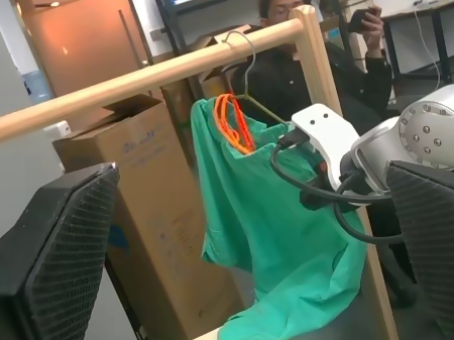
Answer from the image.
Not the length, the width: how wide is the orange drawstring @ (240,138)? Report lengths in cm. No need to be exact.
4 cm
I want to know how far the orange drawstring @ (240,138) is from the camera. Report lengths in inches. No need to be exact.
22 in
